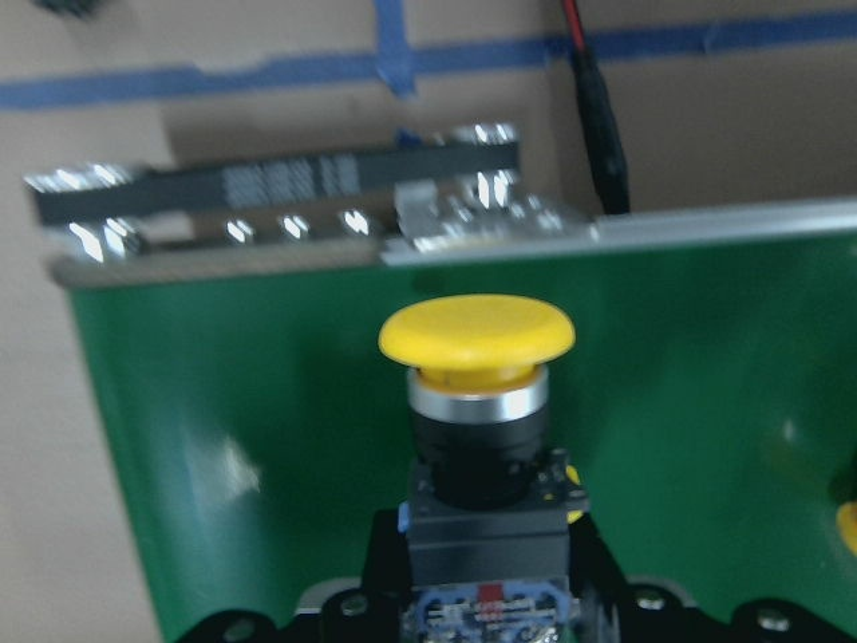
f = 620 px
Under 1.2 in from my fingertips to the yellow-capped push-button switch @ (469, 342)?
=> No
